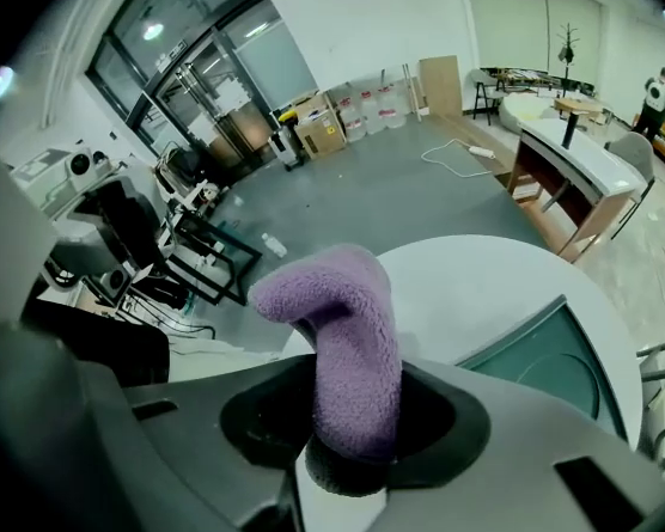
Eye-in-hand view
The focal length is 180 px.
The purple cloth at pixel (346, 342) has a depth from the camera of 7.5 cm.
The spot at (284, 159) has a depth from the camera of 231.0 cm.
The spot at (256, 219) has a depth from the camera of 207.5 cm.
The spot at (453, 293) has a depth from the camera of 18.4 cm.
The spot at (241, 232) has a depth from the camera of 209.1 cm.
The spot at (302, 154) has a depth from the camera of 238.6 cm.
